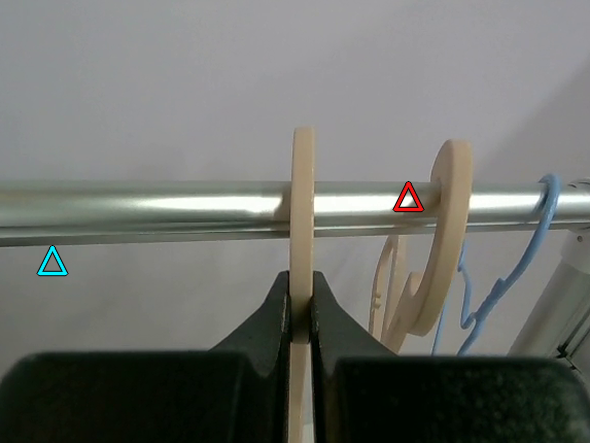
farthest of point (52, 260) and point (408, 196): point (52, 260)
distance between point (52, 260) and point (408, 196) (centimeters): 35.4
